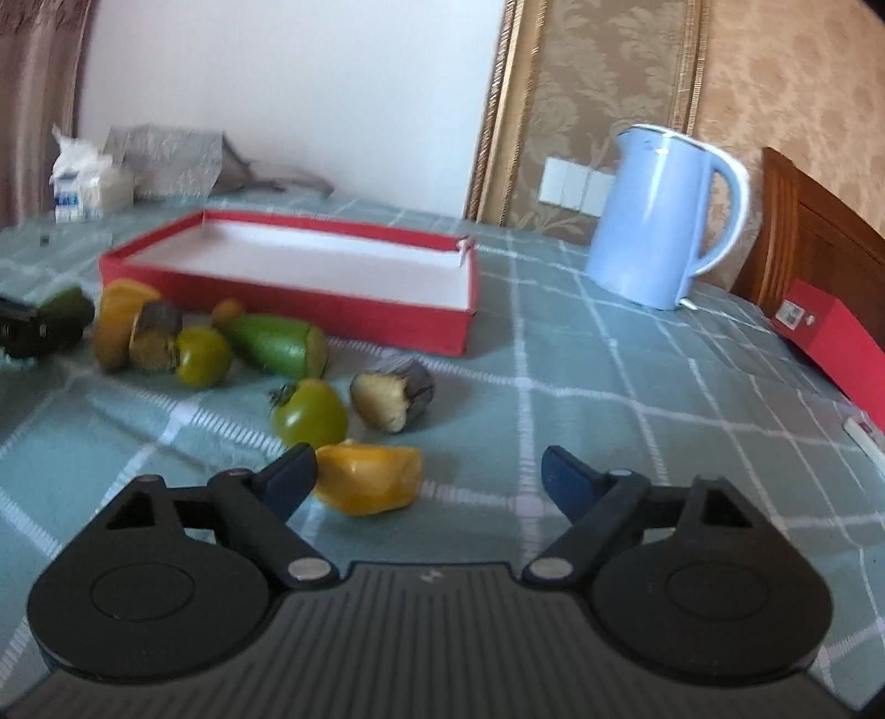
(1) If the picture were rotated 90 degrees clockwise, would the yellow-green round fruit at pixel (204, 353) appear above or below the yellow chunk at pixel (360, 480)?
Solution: above
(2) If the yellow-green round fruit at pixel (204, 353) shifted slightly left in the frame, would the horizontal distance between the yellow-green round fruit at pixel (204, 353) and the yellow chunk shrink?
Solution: no
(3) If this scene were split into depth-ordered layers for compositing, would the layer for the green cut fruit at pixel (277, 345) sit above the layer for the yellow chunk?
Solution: no
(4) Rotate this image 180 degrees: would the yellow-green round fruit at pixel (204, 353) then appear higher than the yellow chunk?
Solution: no
